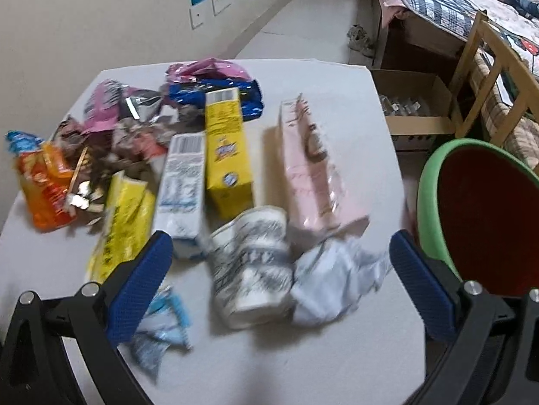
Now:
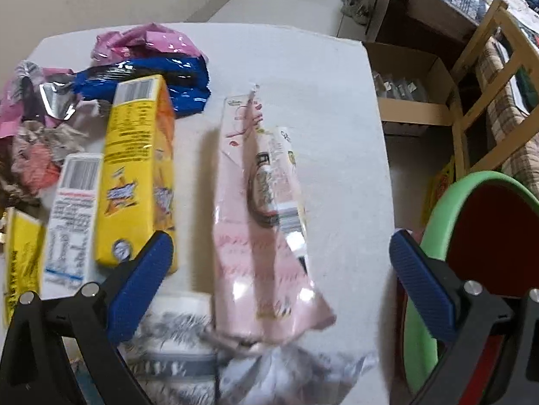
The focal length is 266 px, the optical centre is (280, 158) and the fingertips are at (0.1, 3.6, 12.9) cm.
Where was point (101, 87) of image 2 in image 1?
[192, 96]
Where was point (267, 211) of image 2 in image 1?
[319, 152]
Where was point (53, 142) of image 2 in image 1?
[154, 131]
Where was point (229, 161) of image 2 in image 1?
[290, 134]
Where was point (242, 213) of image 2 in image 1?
[302, 160]
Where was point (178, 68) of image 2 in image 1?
[240, 87]
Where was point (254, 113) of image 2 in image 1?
[302, 106]
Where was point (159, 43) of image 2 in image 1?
[226, 70]
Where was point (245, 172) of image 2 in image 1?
[302, 138]
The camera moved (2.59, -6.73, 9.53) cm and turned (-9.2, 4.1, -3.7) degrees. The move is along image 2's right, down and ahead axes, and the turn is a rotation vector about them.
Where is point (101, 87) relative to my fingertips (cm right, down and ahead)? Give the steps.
In image 1: (192, 96)
Lens distortion: too large to triangulate
Depth by eye ≈ 17.2 cm
Right of the camera ≈ -14.3 cm
Down from the camera ≈ -5.6 cm
From the fingertips = (right, down, depth) - fingertips = (-14.3, -5.6, 17.2) - (0.1, 3.6, 12.9) = (-14.4, -9.2, 4.3) cm
Is that point where the fingertips would close? no
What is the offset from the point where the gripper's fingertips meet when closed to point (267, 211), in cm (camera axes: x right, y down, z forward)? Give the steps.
In image 1: (319, 152)
Lens distortion: small
With the camera's turn undone = (319, 152) rotated by (9.2, -4.1, 3.7) degrees = (302, 111)
Disparity in y = 111 - 211 = -100 px
Pixels from centre = 111 - 158 = -47 px
Depth = (focal length × move down - pixels from centre × move ahead) / disparity = (266 × (-6.73) - (-47) × 9.53) / (-100) = (-1790.18 - (-447.91)) / (-100) = -1342.27 / (-100) = 13.4 cm
Right of the camera = (x - centre x) × depth / focal length = (267 - 280) × 13.4 / 266 = -0.7 cm
Down from the camera = (y - centre y) × depth / focal length = (211 - 158) × 13.4 / 266 = 2.7 cm
From the fingertips = (right, down, depth) - fingertips = (-0.7, 2.7, 13.4) - (0.1, 3.6, 12.9) = (-0.8, -0.9, 0.5) cm
Is that point where the fingertips would close? maybe
